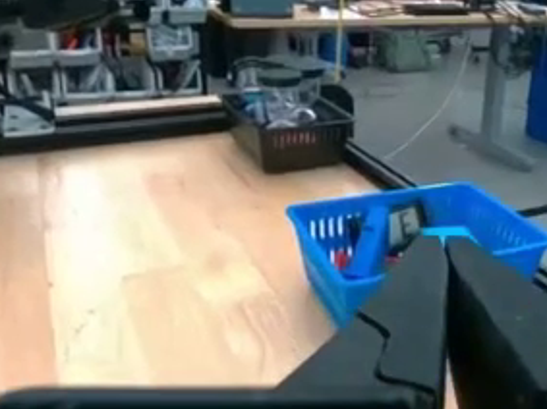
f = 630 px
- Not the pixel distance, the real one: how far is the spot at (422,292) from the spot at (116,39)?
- 2405mm
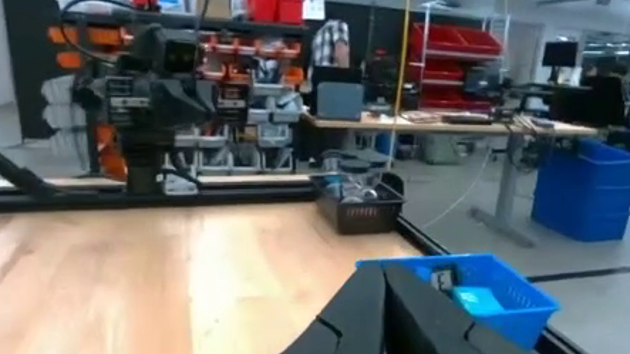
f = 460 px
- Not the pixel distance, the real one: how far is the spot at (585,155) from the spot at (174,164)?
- 2946mm
